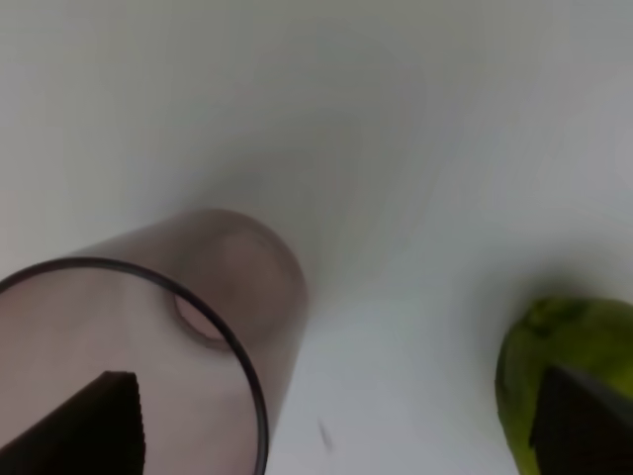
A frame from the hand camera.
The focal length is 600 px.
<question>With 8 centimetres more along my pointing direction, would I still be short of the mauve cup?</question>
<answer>yes</answer>
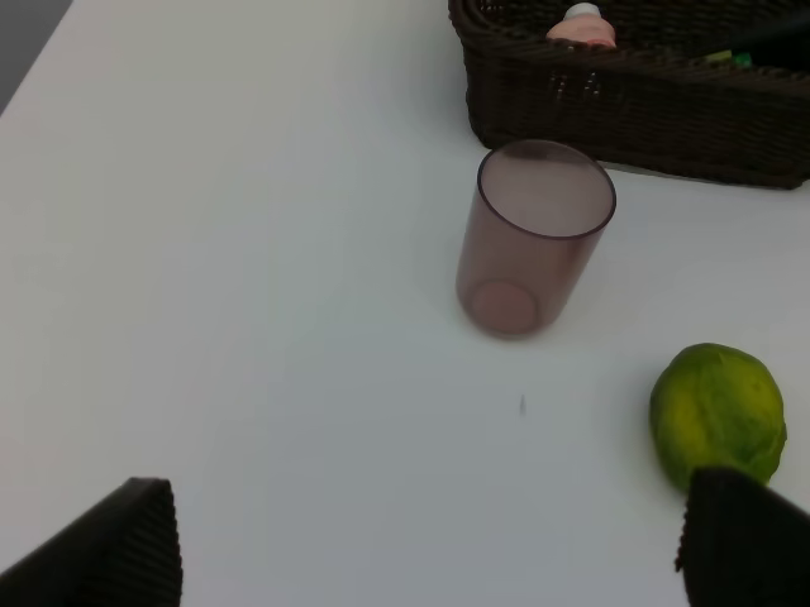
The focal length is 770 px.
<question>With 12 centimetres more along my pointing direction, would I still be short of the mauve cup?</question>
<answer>yes</answer>
